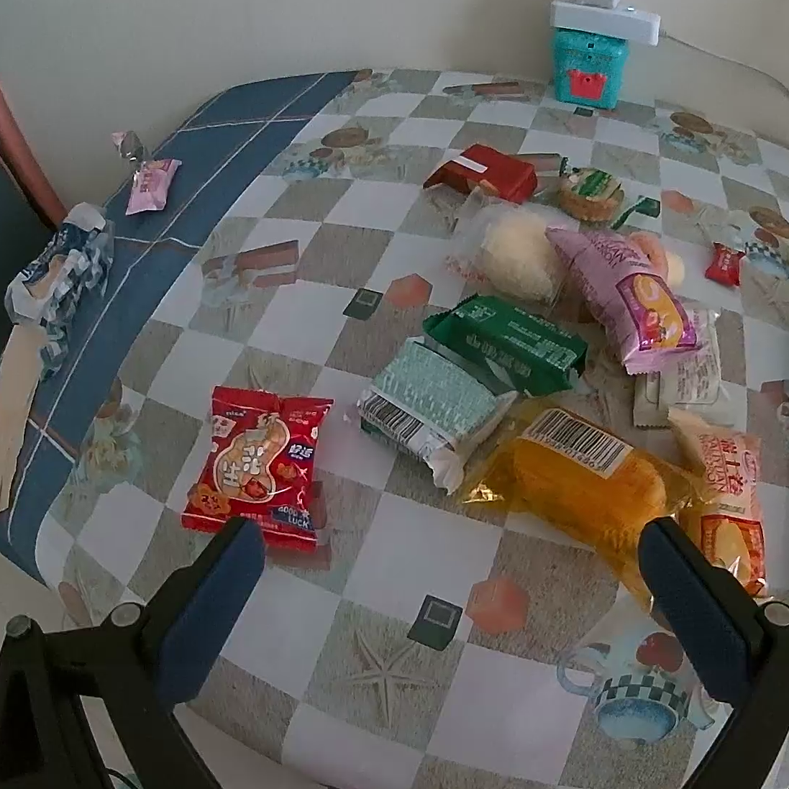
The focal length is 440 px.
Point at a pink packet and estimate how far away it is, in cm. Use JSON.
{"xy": [649, 326], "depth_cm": 19.8}
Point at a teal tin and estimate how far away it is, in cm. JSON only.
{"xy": [588, 60], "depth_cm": 34.2}
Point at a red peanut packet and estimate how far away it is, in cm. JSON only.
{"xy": [257, 475], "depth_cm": 19.7}
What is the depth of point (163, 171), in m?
0.382
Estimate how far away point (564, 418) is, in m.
0.200
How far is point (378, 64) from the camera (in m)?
0.477
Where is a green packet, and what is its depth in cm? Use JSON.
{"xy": [528, 352], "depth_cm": 21.4}
